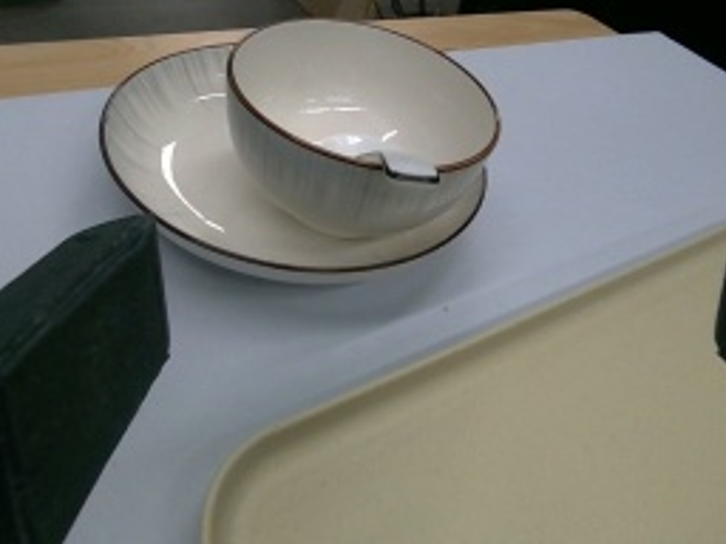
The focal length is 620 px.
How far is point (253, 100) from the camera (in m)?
0.270
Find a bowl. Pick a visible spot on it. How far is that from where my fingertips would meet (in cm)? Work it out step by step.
Where the fingertips would meet: pixel (429, 245), depth ≈ 11.4 cm
Bowl: pixel (361, 120), depth ≈ 29.9 cm
Ahead = object depth − fingertip depth = 29.9 − 11.4 = 18.5 cm
Right of the fingertips ≈ -1.7 cm
Down from the fingertips ≈ -4.8 cm
Distance = √(ahead² + right² + down²) = √(18.5² + (-1.7)² + (-4.8)²) = 19.2 cm
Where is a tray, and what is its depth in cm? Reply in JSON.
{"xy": [574, 432], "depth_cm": 23.2}
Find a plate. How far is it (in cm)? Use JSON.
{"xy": [171, 157], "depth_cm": 28.9}
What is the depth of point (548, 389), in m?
0.243
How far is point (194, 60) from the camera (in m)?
0.323
